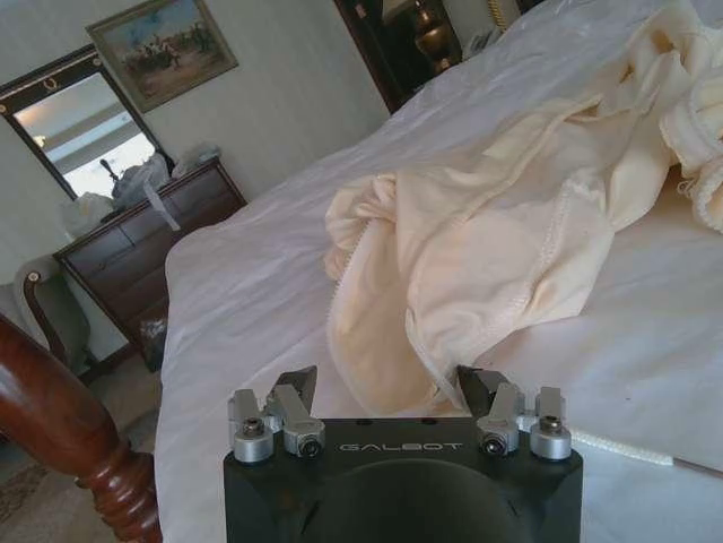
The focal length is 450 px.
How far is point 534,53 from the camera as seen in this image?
111.2 cm

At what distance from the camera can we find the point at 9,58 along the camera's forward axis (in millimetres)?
2867

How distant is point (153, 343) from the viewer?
284.9cm

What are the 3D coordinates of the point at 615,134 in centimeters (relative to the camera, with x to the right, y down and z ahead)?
(17.9, -10.2, 31.4)

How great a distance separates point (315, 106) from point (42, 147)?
6.539 feet

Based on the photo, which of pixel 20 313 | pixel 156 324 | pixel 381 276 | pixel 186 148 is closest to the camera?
pixel 381 276

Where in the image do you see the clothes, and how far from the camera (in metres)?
(508, 250), 0.248 metres

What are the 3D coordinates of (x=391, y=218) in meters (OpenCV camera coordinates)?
(0.019, -0.040, 0.301)

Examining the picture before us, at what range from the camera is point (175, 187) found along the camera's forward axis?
2917 millimetres

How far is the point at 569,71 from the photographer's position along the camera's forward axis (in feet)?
2.532

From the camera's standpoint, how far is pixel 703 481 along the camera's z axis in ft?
0.497

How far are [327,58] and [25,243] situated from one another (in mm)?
2663

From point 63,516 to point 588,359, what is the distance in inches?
85.32

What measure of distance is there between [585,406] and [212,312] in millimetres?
500

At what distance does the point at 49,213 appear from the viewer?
10.014 ft

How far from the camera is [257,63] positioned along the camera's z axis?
3.485 meters

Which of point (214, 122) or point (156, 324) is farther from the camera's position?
point (214, 122)

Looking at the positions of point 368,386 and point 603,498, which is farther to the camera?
point 368,386
